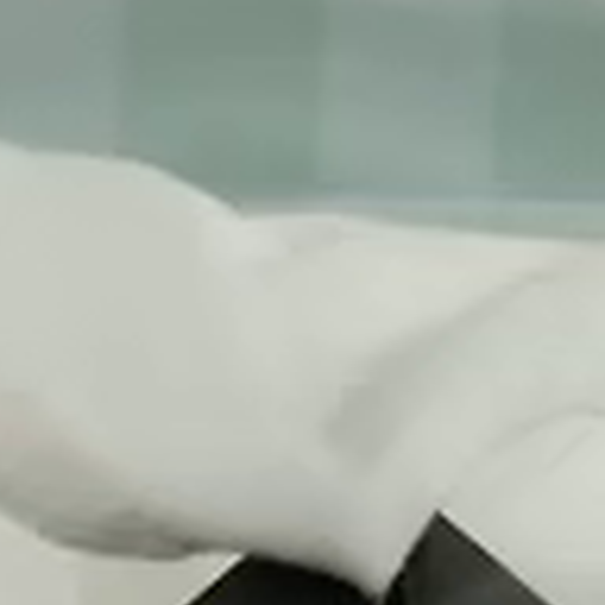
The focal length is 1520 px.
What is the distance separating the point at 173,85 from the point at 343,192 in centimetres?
4.0

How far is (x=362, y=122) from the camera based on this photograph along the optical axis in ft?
0.970

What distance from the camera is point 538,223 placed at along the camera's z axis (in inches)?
12.37

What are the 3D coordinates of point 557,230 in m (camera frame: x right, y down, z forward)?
(0.054, -0.015, 0.316)

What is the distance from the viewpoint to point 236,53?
0.284 meters

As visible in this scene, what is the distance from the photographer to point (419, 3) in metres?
0.300

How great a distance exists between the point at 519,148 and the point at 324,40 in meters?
0.049

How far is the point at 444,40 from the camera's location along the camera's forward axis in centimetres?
30.3

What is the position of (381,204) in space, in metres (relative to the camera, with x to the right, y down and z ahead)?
(0.016, -0.019, 0.298)

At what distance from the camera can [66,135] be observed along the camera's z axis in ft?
0.889

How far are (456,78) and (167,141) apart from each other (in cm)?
6.3

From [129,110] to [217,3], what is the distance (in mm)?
27

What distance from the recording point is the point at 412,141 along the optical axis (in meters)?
0.301

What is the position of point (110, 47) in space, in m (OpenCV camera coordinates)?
(-0.034, -0.046, 0.274)

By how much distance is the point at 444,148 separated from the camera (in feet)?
0.997

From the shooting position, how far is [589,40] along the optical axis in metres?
0.318

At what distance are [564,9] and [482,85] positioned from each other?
2.6 centimetres
